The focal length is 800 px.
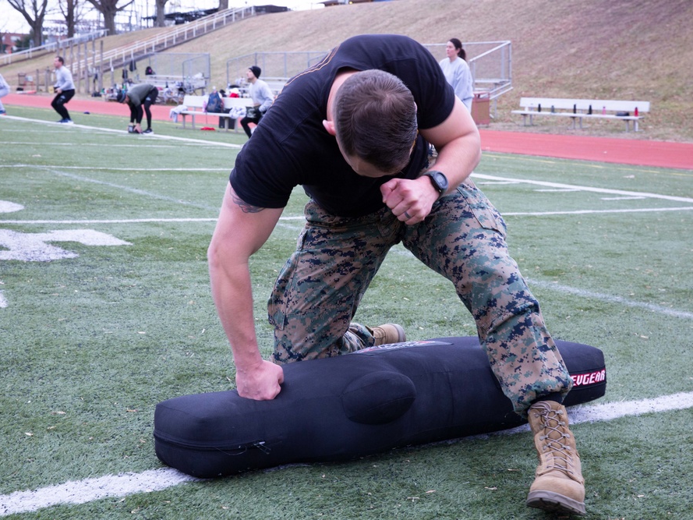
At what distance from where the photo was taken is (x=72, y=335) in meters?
3.63

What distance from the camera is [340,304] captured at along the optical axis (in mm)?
3047

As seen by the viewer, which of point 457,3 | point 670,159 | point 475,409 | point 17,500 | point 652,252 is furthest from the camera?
point 457,3

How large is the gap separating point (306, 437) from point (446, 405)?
0.50m

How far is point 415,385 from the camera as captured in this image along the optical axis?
2.65m

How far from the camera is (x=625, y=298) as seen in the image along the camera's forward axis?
4742 millimetres

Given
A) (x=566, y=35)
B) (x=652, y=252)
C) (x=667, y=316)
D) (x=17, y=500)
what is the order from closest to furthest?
(x=17, y=500) → (x=667, y=316) → (x=652, y=252) → (x=566, y=35)

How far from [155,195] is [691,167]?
1090 cm

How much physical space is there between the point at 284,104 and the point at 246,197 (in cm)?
32

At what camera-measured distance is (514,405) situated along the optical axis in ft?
8.26

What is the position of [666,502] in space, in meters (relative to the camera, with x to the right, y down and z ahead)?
(0.92, 0.70, 2.29)

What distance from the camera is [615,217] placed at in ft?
26.3

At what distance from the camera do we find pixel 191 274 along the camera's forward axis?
4.97 metres

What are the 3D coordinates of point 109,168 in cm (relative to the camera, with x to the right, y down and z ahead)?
(-319, -124, 1072)

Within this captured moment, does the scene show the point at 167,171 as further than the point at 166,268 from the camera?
Yes

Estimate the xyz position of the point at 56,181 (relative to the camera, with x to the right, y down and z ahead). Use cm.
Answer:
(-328, -89, 901)

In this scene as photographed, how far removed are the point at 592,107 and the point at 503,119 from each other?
3118mm

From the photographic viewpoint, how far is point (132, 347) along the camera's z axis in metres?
3.52

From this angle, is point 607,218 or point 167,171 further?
point 167,171

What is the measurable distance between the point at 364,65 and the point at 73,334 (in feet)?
6.53

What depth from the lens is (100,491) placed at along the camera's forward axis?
7.38 feet

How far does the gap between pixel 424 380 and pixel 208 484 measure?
787 mm
